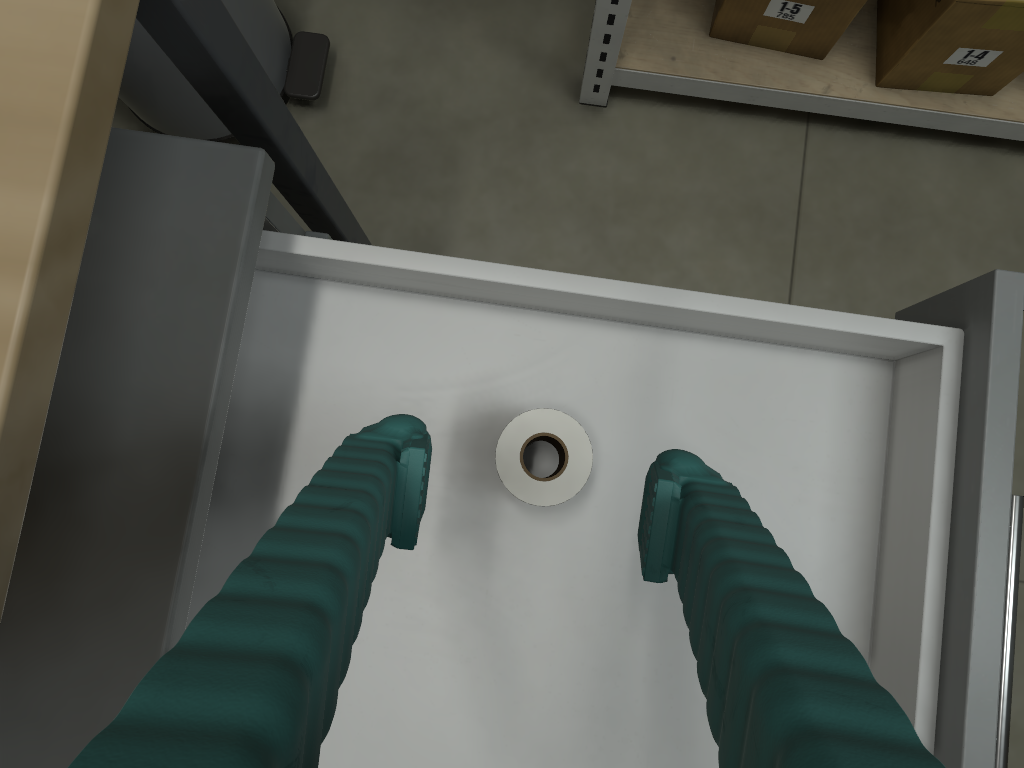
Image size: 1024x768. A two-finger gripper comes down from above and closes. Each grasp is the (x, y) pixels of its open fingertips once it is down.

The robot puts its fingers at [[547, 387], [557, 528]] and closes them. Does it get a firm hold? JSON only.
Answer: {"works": true}

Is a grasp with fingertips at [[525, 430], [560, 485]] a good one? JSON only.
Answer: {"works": false, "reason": "too_narrow"}

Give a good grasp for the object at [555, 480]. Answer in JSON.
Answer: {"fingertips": [[508, 405], [578, 510]]}

